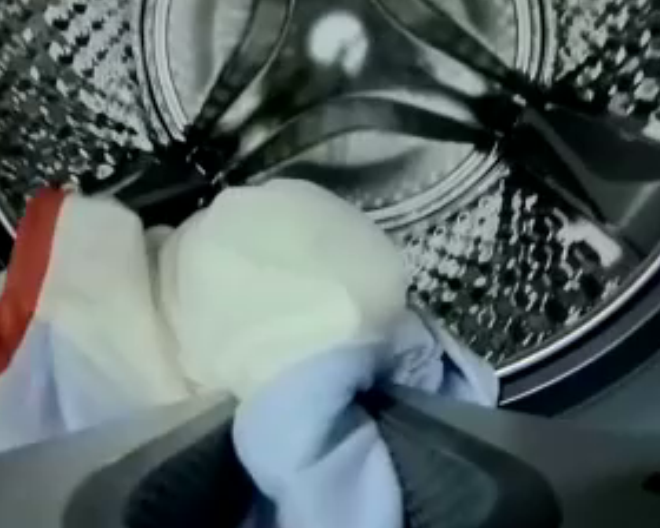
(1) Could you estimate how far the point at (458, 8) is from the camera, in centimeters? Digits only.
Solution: 33.7
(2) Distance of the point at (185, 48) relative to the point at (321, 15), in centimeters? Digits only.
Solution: 18.4
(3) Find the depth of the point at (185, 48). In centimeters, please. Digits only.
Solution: 38.1
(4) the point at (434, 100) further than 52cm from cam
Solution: no
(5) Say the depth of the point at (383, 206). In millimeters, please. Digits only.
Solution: 490
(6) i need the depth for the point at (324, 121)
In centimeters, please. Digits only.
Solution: 43.4
